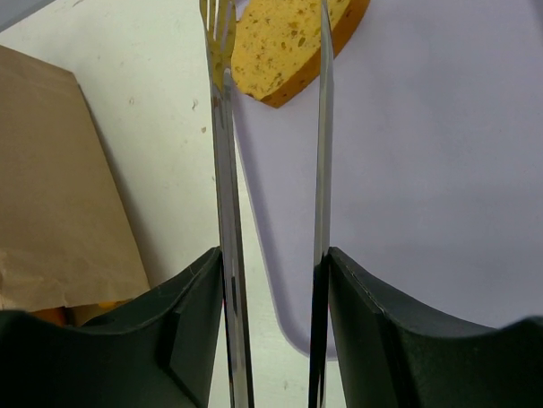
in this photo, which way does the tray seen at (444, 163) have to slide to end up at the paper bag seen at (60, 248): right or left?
Left.
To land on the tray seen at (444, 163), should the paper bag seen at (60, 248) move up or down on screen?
Up.
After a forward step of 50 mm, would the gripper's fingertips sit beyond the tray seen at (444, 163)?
No.
